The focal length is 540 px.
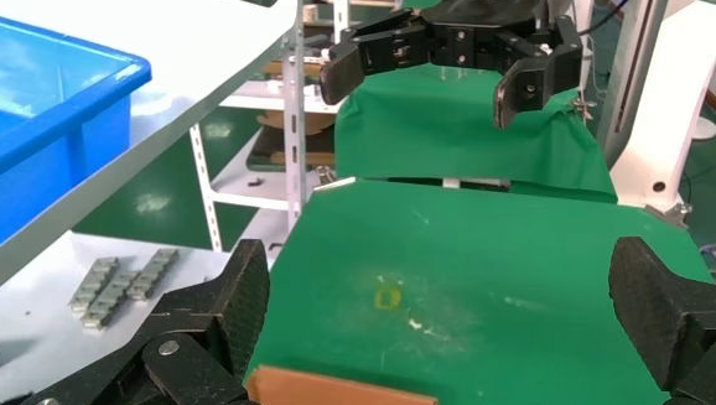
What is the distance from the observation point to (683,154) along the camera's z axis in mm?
1747

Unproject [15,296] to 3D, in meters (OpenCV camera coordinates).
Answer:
(-0.516, 0.144, 0.849)

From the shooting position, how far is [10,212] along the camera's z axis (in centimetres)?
30.4

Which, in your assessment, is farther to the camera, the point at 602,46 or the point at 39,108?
the point at 602,46

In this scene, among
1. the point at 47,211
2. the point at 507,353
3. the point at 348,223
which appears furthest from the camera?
the point at 348,223

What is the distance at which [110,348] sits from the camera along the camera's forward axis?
0.757m

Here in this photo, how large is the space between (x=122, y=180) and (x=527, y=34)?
0.292 m

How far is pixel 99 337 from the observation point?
0.776 metres

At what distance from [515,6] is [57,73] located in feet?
1.058

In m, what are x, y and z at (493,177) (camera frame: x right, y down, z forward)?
(0.352, -0.063, 1.371)

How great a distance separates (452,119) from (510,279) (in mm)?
691

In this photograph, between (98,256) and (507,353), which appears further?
(98,256)

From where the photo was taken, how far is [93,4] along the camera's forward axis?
65.2 cm

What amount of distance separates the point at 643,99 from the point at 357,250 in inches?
54.74

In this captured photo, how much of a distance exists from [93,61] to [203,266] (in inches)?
21.53

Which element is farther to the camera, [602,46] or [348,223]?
[602,46]

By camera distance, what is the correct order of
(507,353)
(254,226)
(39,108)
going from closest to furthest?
1. (39,108)
2. (507,353)
3. (254,226)

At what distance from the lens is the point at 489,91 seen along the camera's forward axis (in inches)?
52.27

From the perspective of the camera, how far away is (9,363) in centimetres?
73.9

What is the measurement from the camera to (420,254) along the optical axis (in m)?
0.743

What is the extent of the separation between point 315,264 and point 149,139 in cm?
34.9

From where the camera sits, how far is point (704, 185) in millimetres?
2559

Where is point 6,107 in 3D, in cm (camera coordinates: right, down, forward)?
(-26.1, -7.1, 42.3)
